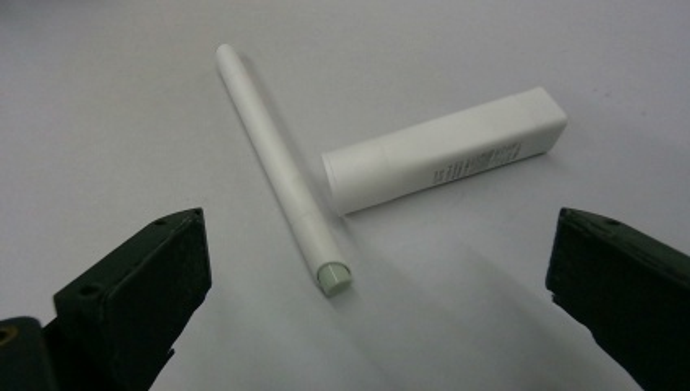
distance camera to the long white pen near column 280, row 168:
14.5 centimetres
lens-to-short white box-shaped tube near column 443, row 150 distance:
12.5 centimetres
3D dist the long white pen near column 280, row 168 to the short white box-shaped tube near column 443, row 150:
6.4 centimetres
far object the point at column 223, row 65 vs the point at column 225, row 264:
The point at column 223, row 65
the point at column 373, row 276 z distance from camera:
12.6 centimetres
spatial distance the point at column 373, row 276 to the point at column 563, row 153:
9.0 centimetres
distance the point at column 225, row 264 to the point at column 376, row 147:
7.3 centimetres
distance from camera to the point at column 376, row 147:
12.7 centimetres
